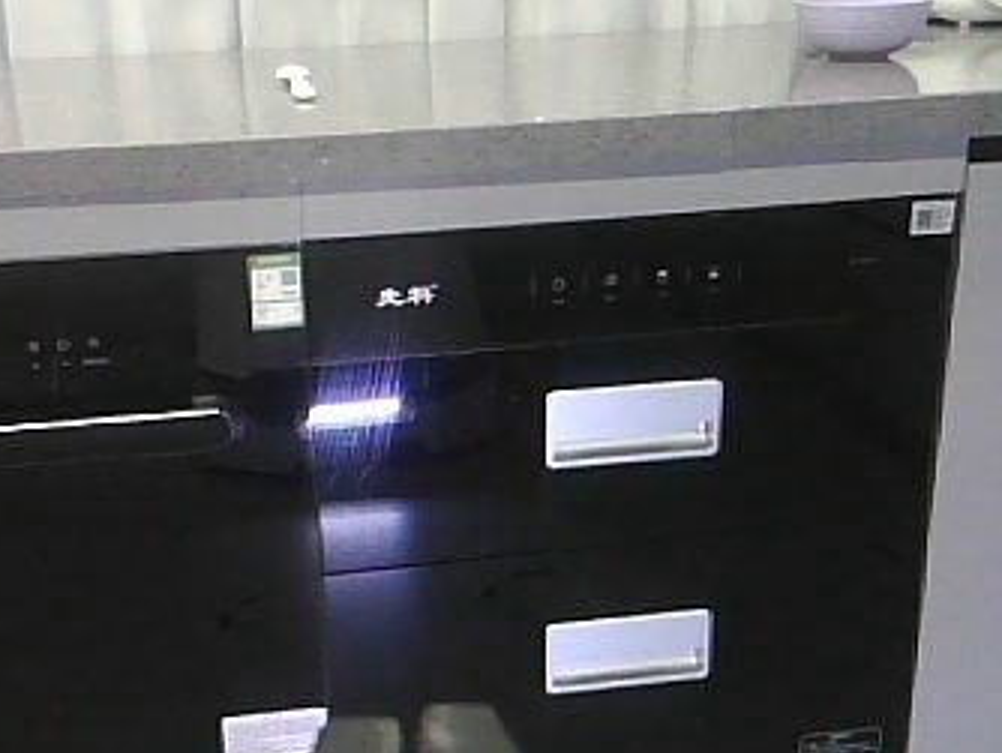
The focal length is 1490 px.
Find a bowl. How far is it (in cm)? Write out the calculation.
Position in the image: (847, 22)
Edge pixels: (802, 25), (922, 25)
Size in pixels = 922 - 802 = 120 px
Physical size ≈ 11.2 cm
Distance = focal length × physical size / size in pixels = 1490 × 11.2 / 120 = 139.1 cm
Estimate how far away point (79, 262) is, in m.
1.23
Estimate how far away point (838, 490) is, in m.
1.42
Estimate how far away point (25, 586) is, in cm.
132.1
